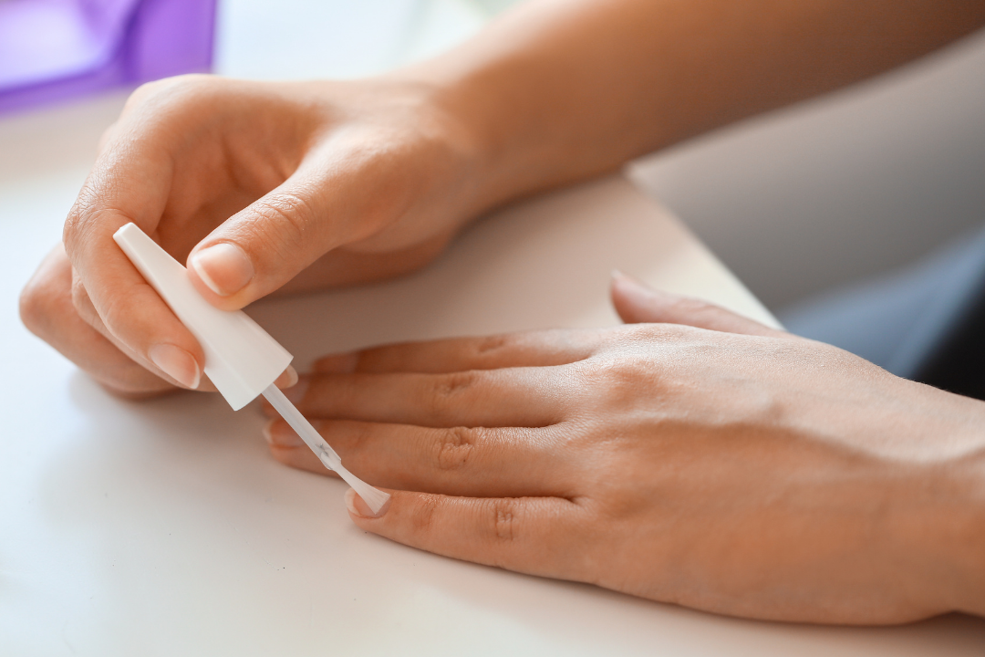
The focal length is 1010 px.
<question>Distance of the nail polish brush seen at x=232, y=349 from the lens?</question>
<answer>20 cm</answer>
<question>Could you tell me how long the nail polish brush seen at x=232, y=349 is in the real world?</question>
<answer>8 cm</answer>
